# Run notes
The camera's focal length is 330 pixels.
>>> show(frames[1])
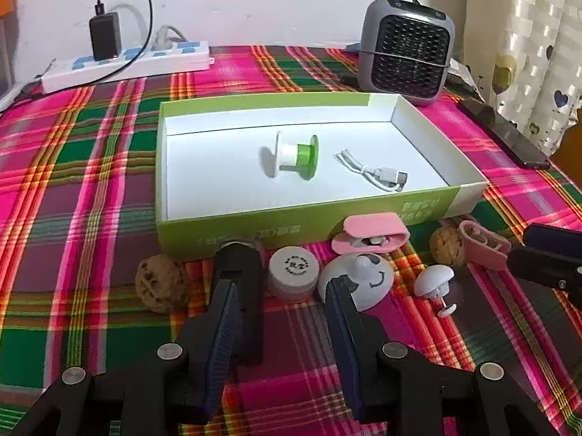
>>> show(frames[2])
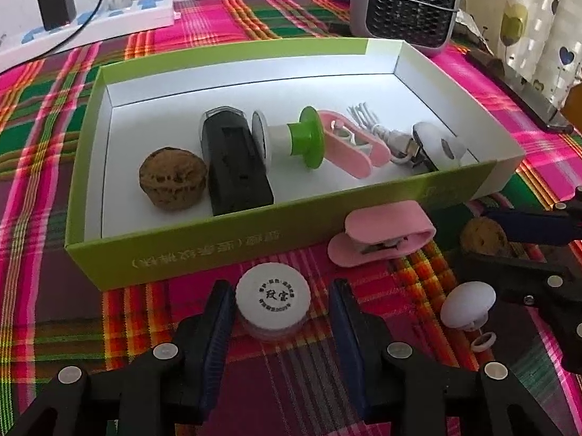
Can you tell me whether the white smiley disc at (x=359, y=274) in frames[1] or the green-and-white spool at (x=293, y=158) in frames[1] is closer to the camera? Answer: That would be the white smiley disc.
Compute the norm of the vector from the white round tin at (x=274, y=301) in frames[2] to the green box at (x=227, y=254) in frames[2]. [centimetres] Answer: 3.0 centimetres or so.
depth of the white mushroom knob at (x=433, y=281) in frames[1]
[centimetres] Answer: Looks like 16.7 centimetres.
